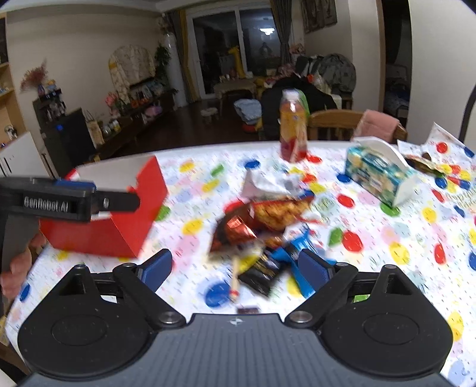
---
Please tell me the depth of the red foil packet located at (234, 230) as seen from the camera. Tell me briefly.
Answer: Estimated at 32.5 centimeters.
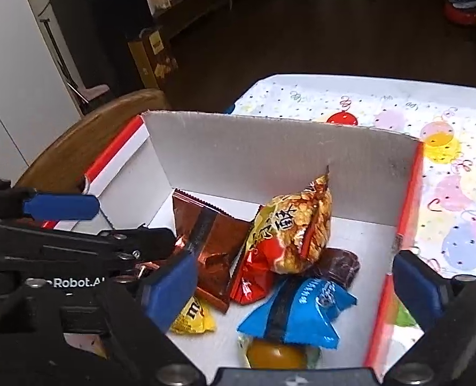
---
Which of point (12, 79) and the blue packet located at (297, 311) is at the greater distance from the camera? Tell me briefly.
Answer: Point (12, 79) is the farther one.
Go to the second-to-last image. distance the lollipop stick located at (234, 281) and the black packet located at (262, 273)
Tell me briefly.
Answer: Looks like 4.3 centimeters.
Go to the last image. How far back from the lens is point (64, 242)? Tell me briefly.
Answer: 17.5 centimeters or so.
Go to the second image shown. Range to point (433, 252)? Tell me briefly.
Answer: I'd say 31.7 centimeters.
